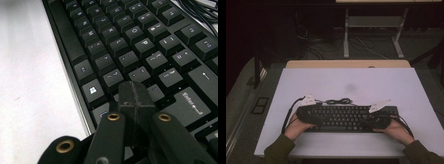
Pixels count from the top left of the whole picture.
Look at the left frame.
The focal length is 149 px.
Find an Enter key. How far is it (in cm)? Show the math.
Pixel: (193, 102)
Opposite edges: (174, 96), (195, 120)
Size in the image = sqrt((195 - 174)^2 + (120 - 96)^2) = 32 px
Physical size ≈ 2.1 cm
Depth = focal length * physical size / size in the image = 149 * 2.1 / 32 = 9.8 cm
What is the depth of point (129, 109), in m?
0.068
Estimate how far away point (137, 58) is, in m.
0.126
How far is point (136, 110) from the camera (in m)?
0.068
